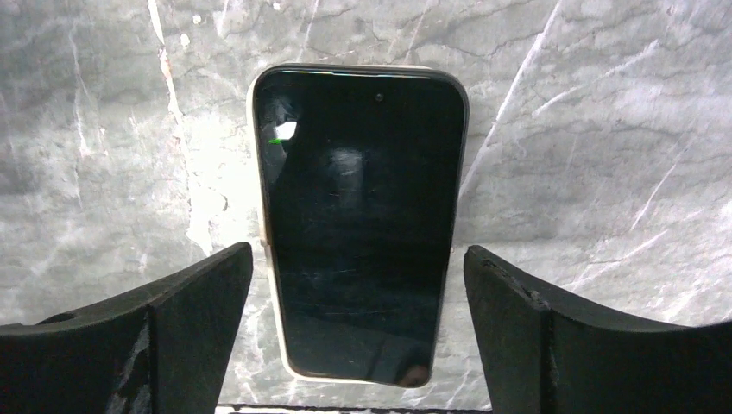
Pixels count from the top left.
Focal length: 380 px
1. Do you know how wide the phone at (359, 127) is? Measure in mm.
That'd be about 74 mm.
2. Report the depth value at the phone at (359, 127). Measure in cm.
Maybe 12.5 cm.
